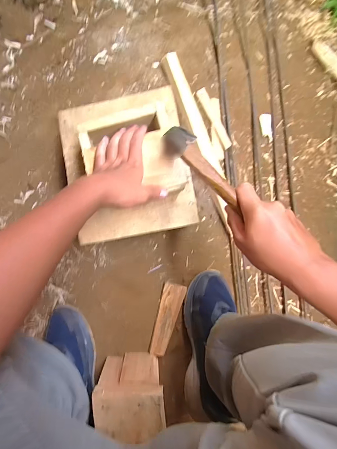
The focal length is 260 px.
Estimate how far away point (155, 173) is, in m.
0.417
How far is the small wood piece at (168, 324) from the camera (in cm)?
55.7
